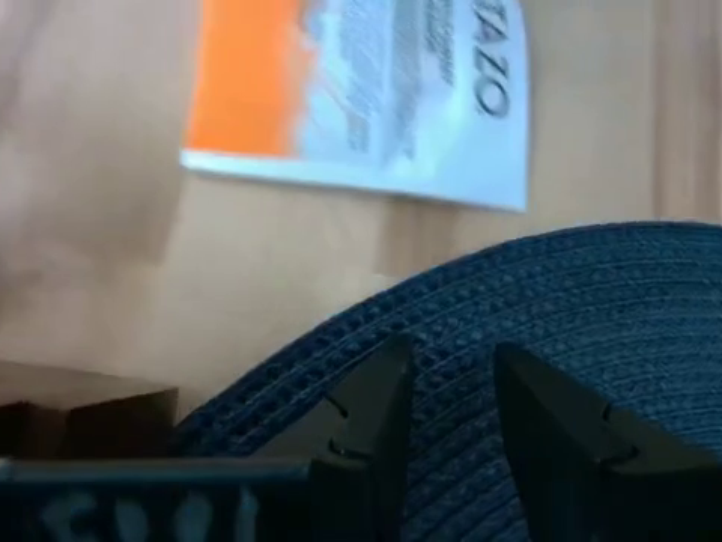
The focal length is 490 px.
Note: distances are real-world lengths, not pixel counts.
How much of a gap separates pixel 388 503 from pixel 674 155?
11.0cm

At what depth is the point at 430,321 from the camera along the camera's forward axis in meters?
0.10

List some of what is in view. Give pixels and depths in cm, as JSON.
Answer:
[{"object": "black mat", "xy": [649, 347], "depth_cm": 10.8}]

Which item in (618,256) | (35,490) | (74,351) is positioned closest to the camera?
(35,490)

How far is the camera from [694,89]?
122mm

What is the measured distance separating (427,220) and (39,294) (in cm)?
7.2

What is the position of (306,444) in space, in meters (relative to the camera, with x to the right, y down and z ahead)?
(-0.007, 0.022, 0.062)

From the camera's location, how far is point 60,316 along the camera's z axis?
0.290 ft

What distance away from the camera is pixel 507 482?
0.10 metres

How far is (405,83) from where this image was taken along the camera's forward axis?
108 millimetres

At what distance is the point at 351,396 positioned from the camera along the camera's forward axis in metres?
0.08

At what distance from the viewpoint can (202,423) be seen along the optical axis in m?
0.09

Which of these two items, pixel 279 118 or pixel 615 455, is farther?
pixel 279 118

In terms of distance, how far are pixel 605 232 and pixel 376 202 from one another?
5.5 centimetres

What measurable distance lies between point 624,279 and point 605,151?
3.2cm

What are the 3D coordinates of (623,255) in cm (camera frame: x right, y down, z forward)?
(6.3, -0.4, 11.0)

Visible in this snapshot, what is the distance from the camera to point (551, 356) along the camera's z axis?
103mm

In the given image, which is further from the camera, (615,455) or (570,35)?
(570,35)
